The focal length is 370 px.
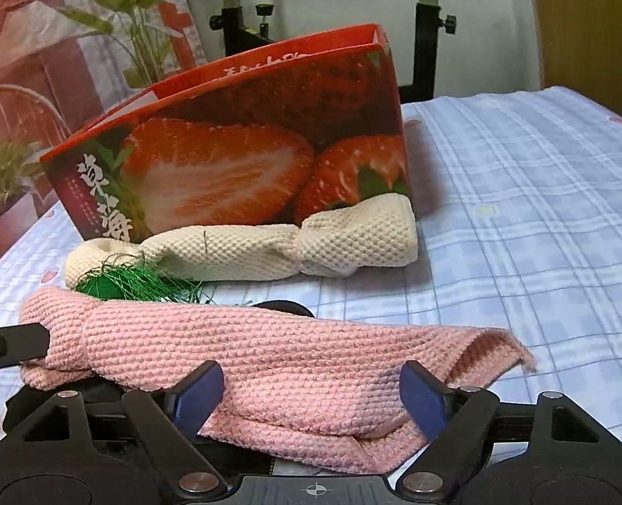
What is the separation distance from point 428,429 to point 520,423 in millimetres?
29

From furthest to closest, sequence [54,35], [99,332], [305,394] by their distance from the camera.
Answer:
1. [54,35]
2. [99,332]
3. [305,394]

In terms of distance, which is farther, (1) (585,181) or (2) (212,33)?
(2) (212,33)

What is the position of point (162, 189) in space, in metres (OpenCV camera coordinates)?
(-0.113, -0.050, 0.275)

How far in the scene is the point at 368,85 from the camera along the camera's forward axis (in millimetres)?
208

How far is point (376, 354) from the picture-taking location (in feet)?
0.436

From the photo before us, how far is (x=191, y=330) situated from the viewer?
0.144 metres

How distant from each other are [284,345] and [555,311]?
5.42 inches

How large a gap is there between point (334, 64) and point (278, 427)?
0.191 m

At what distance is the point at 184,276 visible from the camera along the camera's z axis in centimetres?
25.4

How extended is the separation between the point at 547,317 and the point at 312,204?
170 mm

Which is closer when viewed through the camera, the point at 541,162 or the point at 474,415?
the point at 474,415

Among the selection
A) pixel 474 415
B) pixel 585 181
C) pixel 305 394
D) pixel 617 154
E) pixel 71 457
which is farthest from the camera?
pixel 617 154

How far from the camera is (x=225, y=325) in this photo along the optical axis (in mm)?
144

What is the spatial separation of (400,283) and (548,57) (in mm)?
593

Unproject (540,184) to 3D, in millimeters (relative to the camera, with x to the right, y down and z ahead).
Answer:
(181, -57, 259)

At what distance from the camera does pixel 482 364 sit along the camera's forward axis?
13.7cm

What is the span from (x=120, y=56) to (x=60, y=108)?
21.1 centimetres

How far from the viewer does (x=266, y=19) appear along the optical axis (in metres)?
1.210

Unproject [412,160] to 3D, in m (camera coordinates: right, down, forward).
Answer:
(0.095, -0.087, 0.341)

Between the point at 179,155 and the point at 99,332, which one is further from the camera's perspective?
the point at 179,155

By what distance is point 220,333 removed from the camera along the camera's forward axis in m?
0.143

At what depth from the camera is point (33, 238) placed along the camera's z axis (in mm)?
497
